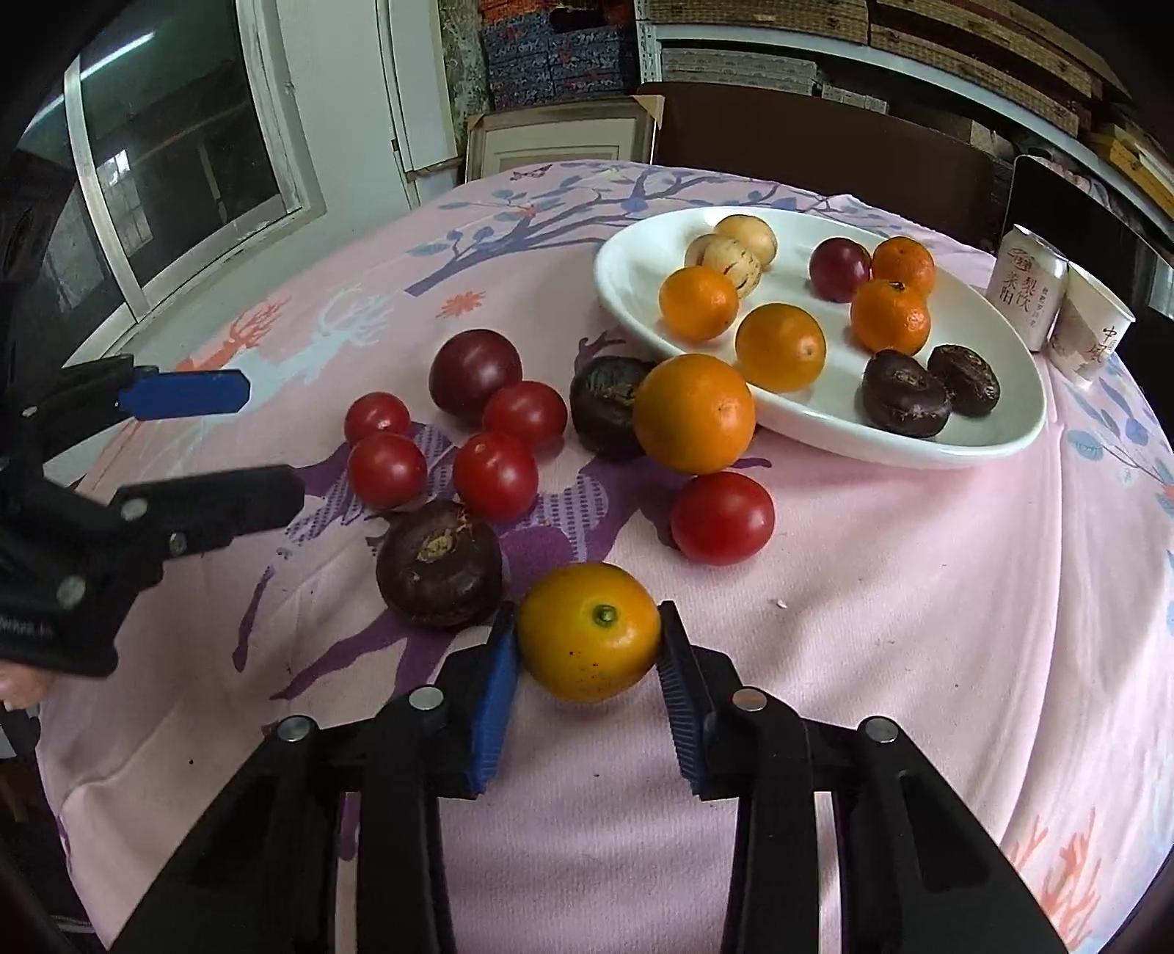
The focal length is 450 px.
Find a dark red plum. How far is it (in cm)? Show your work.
Location: (475, 373)
Endpoints: (437, 406), (507, 339)
Size in the image = √((507 - 437)² + (406 - 339)²) = 97 px
Actual size ≈ 3.9 cm
Depth = focal length · actual size / size in the image = 450 · 3.9 / 97 = 18.1 cm
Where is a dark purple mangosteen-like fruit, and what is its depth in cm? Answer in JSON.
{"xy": [439, 563], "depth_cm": 12.7}
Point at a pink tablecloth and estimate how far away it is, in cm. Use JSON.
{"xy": [881, 624], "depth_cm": 11.9}
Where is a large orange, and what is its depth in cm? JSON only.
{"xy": [694, 413], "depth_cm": 11.6}
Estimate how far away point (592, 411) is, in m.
0.16
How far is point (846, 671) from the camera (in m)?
0.11
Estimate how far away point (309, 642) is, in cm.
13.2
